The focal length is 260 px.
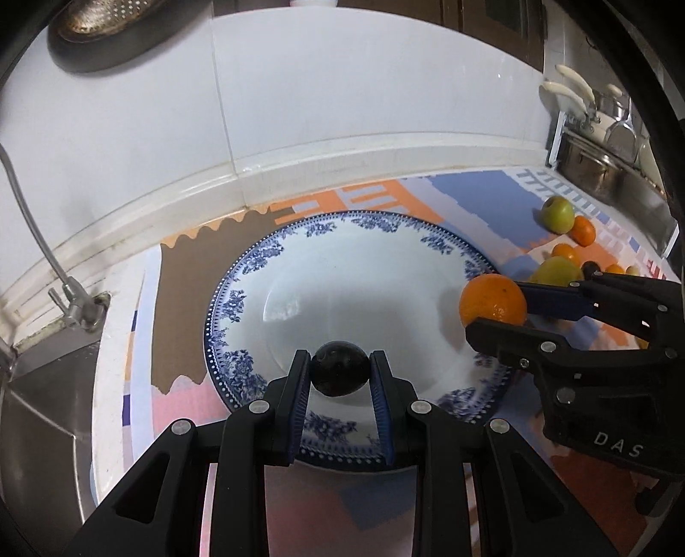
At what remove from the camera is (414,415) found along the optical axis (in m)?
0.072

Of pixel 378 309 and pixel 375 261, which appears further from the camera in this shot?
pixel 375 261

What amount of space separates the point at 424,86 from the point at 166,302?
1.342 feet

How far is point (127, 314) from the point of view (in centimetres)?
18.7

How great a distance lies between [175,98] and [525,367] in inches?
13.85

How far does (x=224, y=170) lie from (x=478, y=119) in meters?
0.415

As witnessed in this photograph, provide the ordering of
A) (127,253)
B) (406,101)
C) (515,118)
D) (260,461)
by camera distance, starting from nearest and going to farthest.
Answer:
(260,461) < (127,253) < (406,101) < (515,118)

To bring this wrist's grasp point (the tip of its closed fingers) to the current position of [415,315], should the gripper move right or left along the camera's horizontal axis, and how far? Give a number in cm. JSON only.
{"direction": "right", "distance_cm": 5.1}

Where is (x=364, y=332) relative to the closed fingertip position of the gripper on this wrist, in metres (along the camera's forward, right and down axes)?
(0.033, 0.016, -0.009)

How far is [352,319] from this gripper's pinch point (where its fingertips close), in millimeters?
44

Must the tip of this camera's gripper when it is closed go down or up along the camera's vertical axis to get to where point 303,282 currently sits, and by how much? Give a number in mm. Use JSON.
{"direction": "up", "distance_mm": 41}

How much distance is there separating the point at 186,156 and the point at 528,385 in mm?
374

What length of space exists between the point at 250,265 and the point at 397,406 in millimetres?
164

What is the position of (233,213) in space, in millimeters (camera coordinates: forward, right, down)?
(280, -123, -90)

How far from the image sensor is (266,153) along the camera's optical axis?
272 millimetres

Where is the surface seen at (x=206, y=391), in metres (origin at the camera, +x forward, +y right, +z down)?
(0.139, -0.082, 0.062)

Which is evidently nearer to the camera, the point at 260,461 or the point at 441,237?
the point at 260,461

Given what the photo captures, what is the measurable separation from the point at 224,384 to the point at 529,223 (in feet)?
1.159

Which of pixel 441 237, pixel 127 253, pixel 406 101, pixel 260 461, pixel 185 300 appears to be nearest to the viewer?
pixel 260 461

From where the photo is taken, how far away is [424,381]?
0.445 feet

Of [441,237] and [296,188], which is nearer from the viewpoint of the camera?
[441,237]

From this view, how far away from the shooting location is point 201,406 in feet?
0.433

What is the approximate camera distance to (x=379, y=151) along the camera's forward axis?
1.022 ft

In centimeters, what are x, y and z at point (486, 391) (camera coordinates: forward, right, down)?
(12.0, 8.1, 5.5)

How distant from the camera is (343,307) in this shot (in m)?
0.178

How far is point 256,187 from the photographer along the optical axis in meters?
0.283

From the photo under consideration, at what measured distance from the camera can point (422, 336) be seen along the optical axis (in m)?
0.158
